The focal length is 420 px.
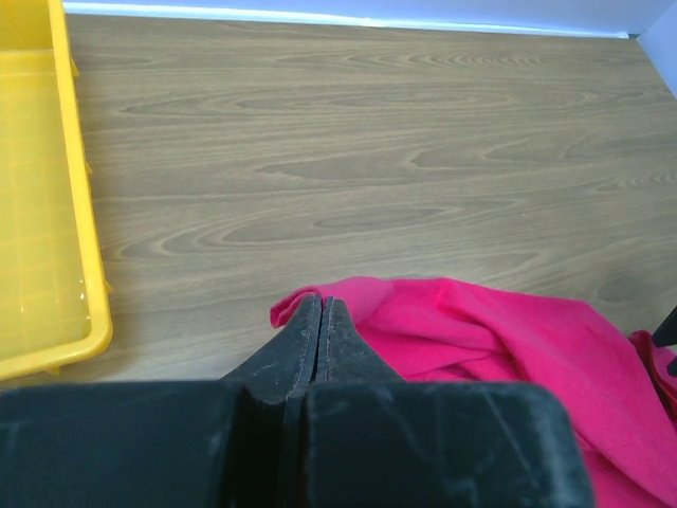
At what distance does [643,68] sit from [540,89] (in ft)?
0.865

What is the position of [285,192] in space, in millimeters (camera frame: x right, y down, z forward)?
(-61, -73, 448)

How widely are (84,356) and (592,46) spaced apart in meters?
0.874

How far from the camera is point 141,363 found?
347 mm

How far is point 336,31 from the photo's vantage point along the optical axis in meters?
0.571

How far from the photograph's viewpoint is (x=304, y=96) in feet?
1.667

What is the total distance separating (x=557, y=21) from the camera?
0.701 metres

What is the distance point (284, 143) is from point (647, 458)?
485 mm

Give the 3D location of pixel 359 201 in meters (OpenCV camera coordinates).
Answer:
(0.020, -0.066, 0.466)

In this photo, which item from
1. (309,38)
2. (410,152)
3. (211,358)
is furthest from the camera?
(309,38)

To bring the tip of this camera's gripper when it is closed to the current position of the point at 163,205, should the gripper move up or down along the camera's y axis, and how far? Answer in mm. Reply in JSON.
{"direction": "up", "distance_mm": 70}

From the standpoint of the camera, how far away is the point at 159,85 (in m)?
0.464

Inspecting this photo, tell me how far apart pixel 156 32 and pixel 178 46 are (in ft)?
0.104

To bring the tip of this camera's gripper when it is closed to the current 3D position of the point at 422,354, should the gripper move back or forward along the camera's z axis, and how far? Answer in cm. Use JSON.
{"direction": "forward", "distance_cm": 23.3}

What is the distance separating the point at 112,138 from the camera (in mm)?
424

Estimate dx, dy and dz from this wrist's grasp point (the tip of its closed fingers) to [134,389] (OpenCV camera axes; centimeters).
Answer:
(-1.1, -0.6, -11.6)

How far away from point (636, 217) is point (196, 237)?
57.4 centimetres

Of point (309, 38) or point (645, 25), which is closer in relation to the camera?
point (309, 38)

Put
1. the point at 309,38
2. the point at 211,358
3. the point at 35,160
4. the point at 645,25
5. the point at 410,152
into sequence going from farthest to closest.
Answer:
the point at 645,25 > the point at 309,38 > the point at 410,152 > the point at 35,160 > the point at 211,358

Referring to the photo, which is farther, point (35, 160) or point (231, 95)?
point (231, 95)

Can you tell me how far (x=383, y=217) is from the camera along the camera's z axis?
1.525 ft

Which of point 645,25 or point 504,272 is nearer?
point 504,272

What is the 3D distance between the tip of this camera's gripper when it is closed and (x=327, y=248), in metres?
0.285

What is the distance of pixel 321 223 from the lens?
443 millimetres

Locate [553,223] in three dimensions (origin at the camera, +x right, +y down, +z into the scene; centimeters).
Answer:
(27.0, -4.6, 52.4)

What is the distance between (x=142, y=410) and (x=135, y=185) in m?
0.430

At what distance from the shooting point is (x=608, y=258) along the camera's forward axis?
52.4 cm
